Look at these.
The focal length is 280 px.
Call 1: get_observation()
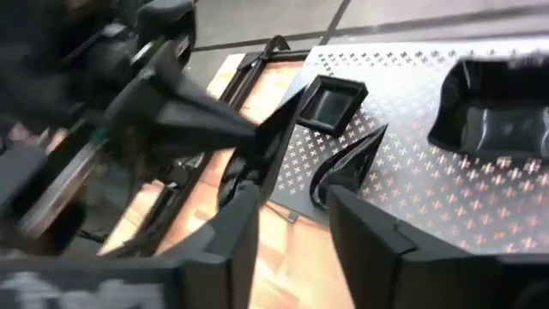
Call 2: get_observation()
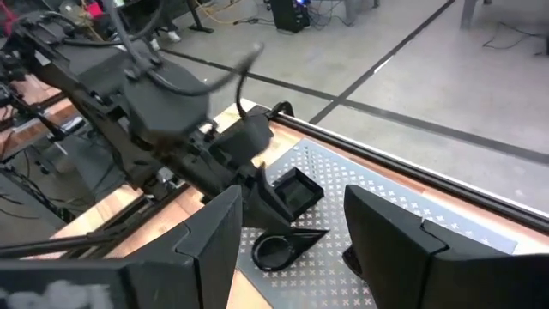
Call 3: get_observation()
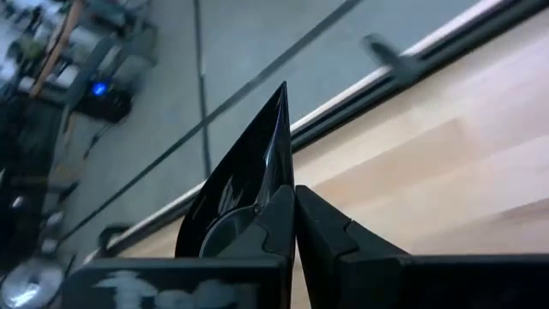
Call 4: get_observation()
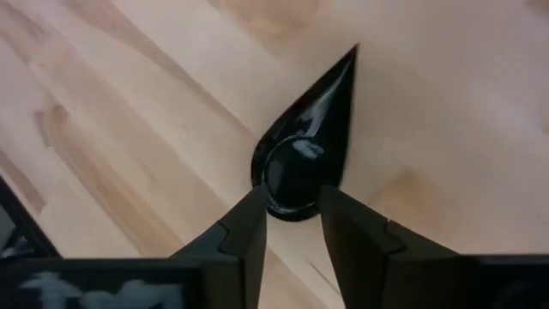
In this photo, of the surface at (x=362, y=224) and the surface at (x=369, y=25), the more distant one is the surface at (x=369, y=25).
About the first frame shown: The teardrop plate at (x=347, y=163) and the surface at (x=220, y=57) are 276.6 centimeters apart.
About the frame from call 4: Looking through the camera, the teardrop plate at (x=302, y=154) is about 15.2 centimeters away.
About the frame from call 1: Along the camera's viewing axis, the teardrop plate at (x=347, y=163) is 26.5 centimeters out.
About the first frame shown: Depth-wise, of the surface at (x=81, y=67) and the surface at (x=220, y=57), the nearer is the surface at (x=81, y=67).
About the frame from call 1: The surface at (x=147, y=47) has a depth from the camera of 18.3 centimeters.
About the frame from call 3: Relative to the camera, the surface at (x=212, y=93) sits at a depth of 218.2 centimeters.
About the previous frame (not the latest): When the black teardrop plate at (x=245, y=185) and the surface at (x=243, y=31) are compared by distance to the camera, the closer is the black teardrop plate at (x=245, y=185).
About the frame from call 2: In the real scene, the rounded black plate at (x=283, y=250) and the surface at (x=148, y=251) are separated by 30.5 centimeters, point to point.
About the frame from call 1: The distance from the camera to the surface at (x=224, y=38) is 298.8 centimeters.
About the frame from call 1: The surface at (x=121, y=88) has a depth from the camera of 16.2 centimeters.
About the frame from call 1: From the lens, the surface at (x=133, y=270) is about 3.3 centimeters away.
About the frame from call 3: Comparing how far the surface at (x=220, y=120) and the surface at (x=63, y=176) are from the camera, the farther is the surface at (x=63, y=176).
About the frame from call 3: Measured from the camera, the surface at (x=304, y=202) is 8.9 centimeters away.
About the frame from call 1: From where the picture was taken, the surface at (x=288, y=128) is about 16.3 centimeters away.
